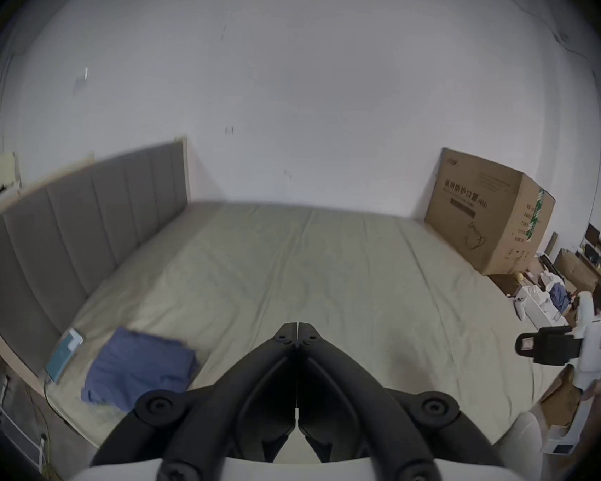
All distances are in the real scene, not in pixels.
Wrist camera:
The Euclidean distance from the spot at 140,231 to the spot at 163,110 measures 72.5 centimeters.
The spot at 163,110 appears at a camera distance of 79.8 centimeters.
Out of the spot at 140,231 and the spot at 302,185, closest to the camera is the spot at 140,231.
